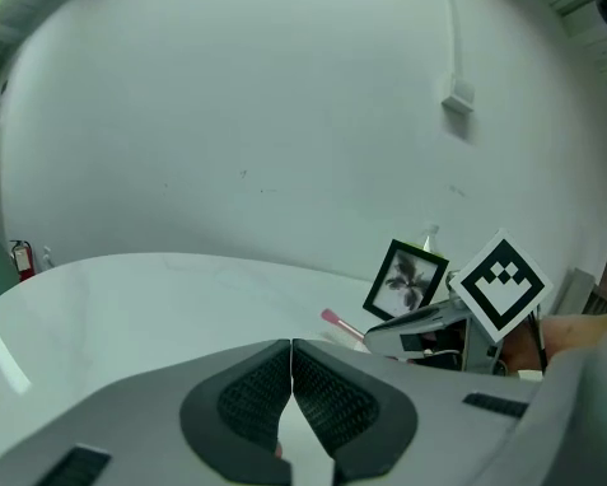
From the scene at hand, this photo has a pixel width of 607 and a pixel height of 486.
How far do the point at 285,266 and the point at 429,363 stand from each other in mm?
399

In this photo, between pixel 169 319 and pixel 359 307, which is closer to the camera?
pixel 169 319

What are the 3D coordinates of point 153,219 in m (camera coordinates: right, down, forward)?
(-0.479, -0.077, 0.515)

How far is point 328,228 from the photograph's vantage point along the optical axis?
513 mm

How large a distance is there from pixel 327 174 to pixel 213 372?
48.4cm

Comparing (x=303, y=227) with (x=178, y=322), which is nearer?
(x=178, y=322)

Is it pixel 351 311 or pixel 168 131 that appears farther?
pixel 168 131

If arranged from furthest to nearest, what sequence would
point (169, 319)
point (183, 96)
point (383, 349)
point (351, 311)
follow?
point (183, 96), point (351, 311), point (169, 319), point (383, 349)

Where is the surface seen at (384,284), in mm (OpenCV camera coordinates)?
(167, 84, 377)

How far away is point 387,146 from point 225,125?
429 mm

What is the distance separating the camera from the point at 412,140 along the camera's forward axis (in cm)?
44.8

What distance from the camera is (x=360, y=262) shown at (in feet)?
1.75

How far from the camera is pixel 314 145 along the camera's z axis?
460 millimetres

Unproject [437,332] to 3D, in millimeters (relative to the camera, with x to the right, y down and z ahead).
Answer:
(136, 90, 165)

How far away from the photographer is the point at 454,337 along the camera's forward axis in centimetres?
15.5

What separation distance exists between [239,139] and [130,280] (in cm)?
41.8

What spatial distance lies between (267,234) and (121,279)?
14.09 inches

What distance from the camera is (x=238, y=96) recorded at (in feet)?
1.39

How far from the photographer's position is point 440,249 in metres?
0.52

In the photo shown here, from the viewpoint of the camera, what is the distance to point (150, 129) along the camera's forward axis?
440mm

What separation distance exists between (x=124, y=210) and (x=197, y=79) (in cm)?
49.4

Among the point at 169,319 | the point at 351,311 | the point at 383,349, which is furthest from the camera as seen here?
the point at 351,311

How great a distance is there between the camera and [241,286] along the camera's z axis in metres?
0.36
